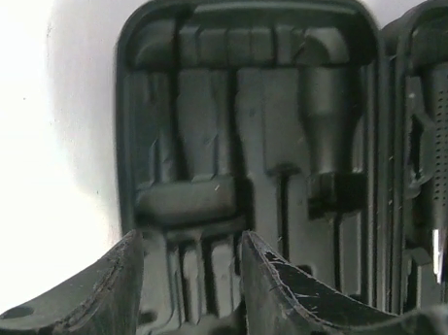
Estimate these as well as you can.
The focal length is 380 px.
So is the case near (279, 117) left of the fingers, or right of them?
right
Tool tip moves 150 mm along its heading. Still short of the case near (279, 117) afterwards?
Nope
